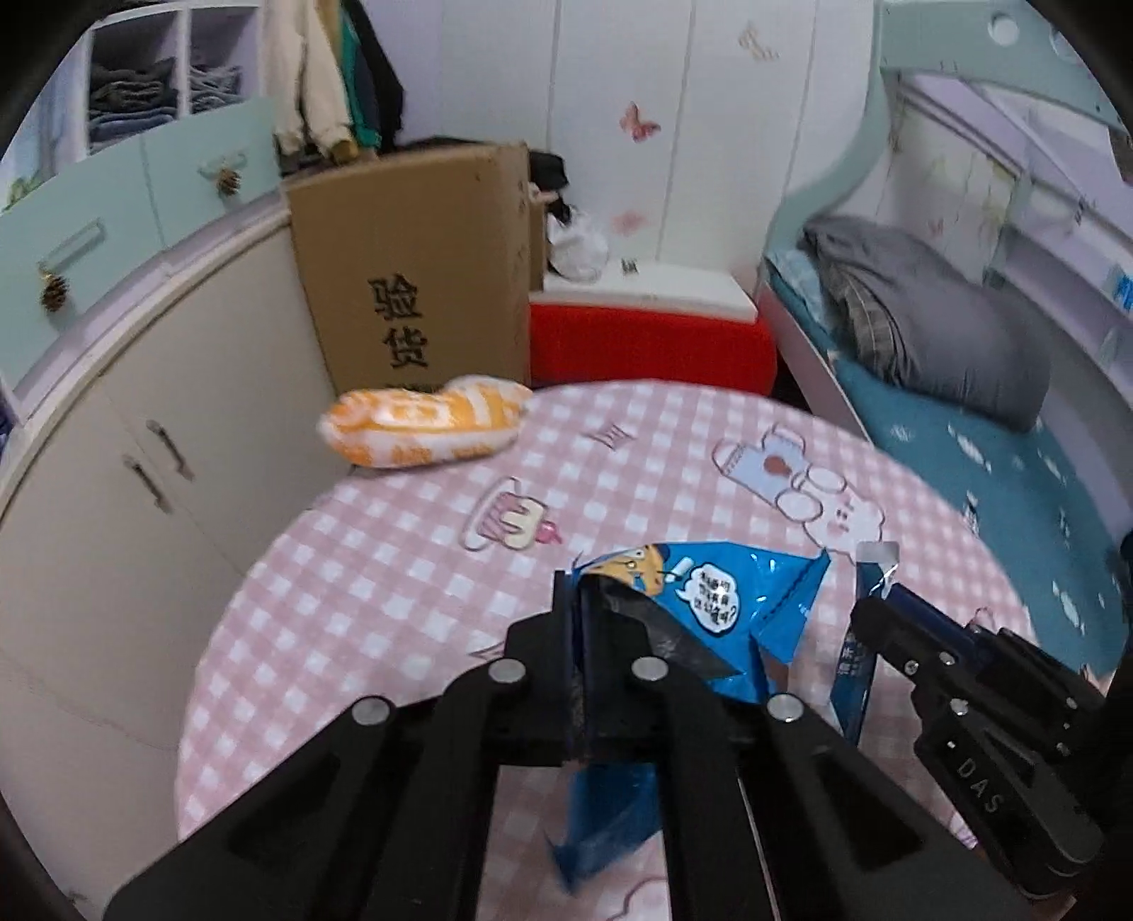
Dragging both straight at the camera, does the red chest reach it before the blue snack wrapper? No.
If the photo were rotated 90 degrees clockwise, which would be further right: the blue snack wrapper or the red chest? The red chest.
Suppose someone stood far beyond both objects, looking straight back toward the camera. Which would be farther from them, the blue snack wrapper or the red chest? The blue snack wrapper.
